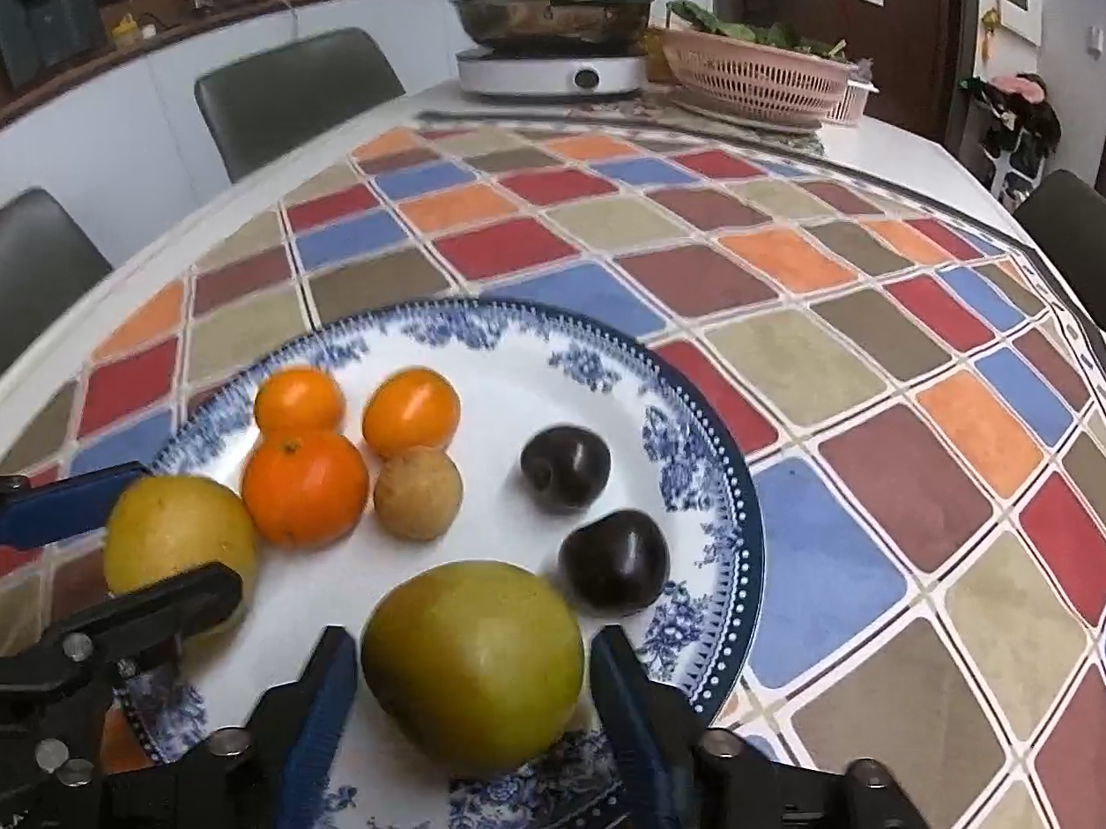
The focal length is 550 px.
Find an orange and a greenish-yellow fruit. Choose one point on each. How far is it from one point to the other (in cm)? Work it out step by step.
Orange: pixel (305, 484), depth: about 14.8 cm
Greenish-yellow fruit: pixel (471, 650), depth: about 10.0 cm
Gap in the image plane: about 5.7 cm
Depth gap = 14.8 - 10.0 = 4.8 cm
Straight-line distance = sqrt(gap in the image plane^2 + depth gap^2) = sqrt(5.7^2 + 4.8^2) = 7.5 cm
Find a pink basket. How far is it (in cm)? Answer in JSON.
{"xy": [736, 77], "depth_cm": 38.5}
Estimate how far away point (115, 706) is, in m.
0.145
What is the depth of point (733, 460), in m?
0.159
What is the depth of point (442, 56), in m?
1.365
